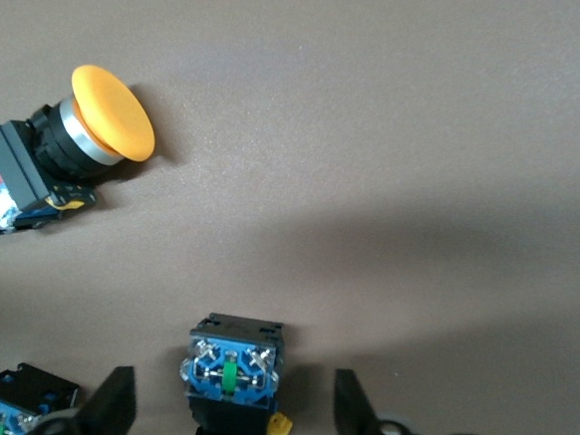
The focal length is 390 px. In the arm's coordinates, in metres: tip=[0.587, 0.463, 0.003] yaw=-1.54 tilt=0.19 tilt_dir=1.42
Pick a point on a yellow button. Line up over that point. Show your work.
Yellow button: at (63, 149)
Going straight down, the gripper lands at: (238, 380)
Gap right in the picture ≈ -0.058 m
Gap up in the picture ≈ 0.096 m
Picture right, in the arm's axes = (cos(yaw), sin(yaw)) = (cos(-1.54), sin(-1.54)) = (0.031, -1.000)
Picture up, in the arm's axes = (-sin(yaw), cos(yaw)) = (1.000, 0.031)
Move = gap right · picture right + gap up · picture up = -0.058 · (0.031, -1.000) + 0.096 · (1.000, 0.031) = (0.094, 0.061) m
Target = tip + move = (0.587, 0.463) + (0.094, 0.061) = (0.681, 0.524) m
Distance to move = √(0.094² + 0.061²) = 0.112 m
Already lined up (within 0.02 m)? 0.112 ≥ 0.02, so no
